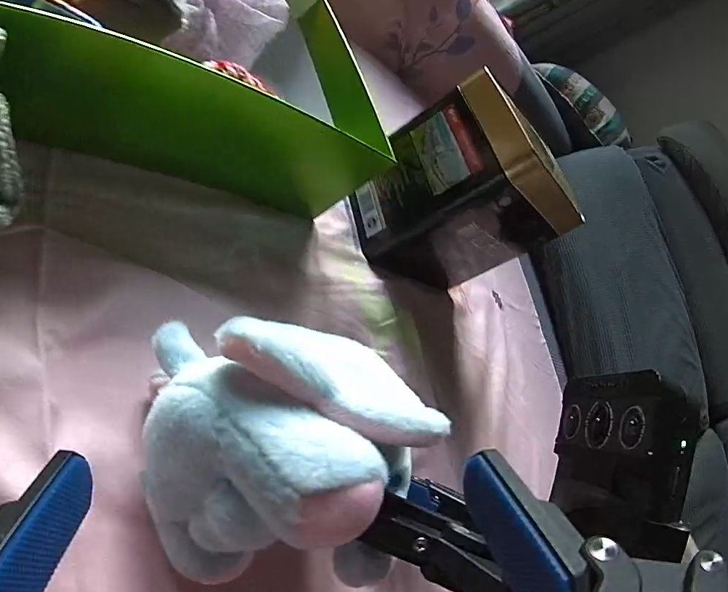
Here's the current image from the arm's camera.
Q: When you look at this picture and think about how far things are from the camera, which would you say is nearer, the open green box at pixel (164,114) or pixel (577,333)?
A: The open green box at pixel (164,114).
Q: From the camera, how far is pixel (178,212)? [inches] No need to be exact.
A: 8 in.
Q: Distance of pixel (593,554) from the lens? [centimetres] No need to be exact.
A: 7 cm.
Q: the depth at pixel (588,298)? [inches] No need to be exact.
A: 32 in.
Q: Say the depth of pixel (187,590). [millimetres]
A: 130 mm.
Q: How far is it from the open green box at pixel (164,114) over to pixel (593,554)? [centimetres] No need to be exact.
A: 21 cm.
